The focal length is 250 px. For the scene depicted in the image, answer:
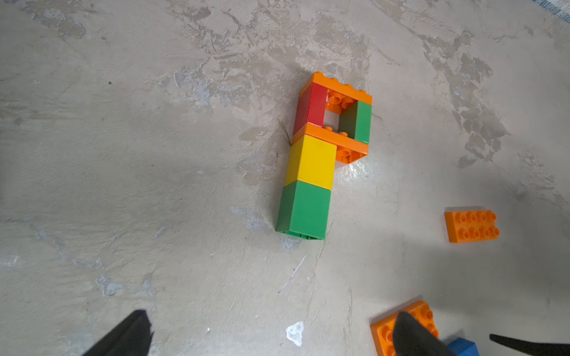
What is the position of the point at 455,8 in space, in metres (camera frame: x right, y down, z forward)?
(0.251, -0.234, 0.389)

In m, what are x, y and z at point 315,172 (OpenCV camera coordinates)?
(0.024, -0.004, 0.210)

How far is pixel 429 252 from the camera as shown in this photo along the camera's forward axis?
27.2 centimetres

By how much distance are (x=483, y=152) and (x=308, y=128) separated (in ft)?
0.868

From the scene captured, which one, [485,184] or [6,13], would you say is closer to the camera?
[6,13]

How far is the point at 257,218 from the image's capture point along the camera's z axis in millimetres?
216

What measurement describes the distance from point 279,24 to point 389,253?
24.9cm

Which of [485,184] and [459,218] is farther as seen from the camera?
[485,184]

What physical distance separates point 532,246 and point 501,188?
2.99 inches

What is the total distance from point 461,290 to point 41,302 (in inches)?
14.49

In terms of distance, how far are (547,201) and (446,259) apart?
0.209m

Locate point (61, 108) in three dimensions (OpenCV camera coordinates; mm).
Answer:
(-169, -49, 183)

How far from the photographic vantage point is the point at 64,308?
158mm

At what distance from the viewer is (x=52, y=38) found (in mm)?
191

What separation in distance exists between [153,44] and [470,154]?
374 mm

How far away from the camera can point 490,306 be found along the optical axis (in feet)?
0.936

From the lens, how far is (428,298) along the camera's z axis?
0.850 ft

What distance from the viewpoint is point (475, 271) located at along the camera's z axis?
0.289m

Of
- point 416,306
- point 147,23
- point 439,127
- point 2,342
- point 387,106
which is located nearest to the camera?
point 2,342

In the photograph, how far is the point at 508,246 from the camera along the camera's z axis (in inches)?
12.42

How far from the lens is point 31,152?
170 millimetres

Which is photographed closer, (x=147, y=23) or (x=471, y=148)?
(x=147, y=23)

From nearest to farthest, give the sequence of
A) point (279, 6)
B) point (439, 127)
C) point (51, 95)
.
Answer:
point (51, 95)
point (279, 6)
point (439, 127)
